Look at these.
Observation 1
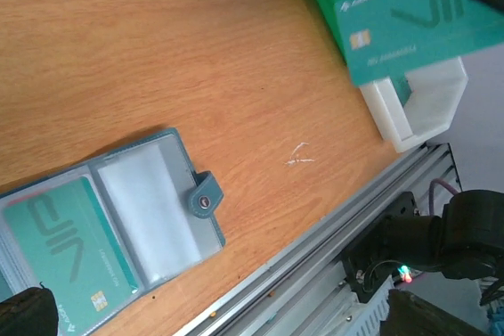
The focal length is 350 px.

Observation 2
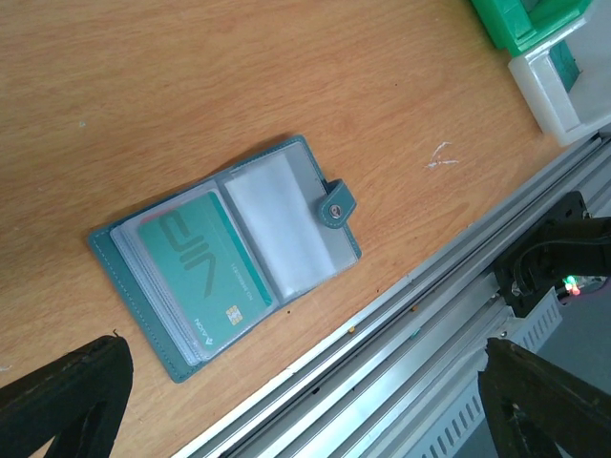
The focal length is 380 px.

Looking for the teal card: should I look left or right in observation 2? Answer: left
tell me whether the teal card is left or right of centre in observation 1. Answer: left
